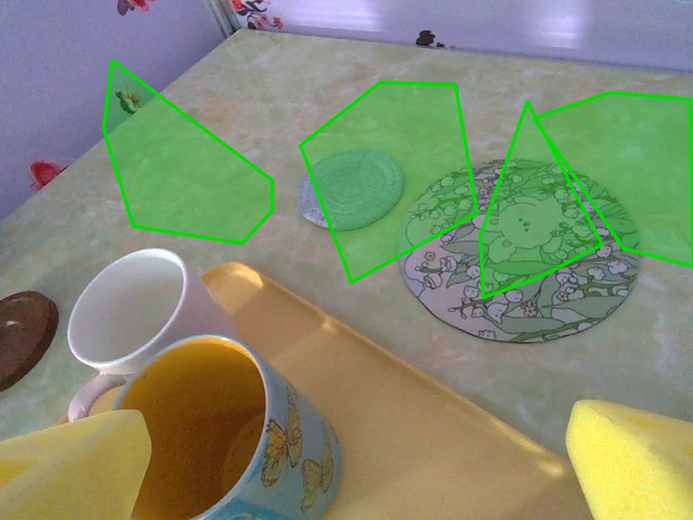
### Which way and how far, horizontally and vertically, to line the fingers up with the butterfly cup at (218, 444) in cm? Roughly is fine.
left by 9, down by 15

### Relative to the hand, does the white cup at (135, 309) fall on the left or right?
left

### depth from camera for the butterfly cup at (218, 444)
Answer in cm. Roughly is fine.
27

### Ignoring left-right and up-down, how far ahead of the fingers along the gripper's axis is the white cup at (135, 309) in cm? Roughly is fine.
18

